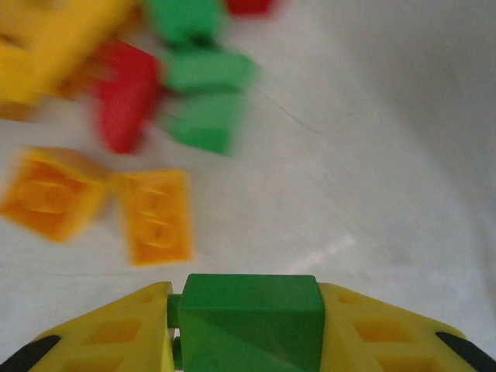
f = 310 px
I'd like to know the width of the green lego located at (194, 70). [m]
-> 0.019 m
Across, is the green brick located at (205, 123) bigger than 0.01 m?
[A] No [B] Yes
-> [B]
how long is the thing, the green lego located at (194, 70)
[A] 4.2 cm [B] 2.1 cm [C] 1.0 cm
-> [A]
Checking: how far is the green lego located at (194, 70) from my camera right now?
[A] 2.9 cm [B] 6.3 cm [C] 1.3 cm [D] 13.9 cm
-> [D]
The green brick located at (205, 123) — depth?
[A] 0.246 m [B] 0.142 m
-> [B]
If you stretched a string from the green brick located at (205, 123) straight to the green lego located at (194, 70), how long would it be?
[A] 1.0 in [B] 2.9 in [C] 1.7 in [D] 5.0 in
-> [A]
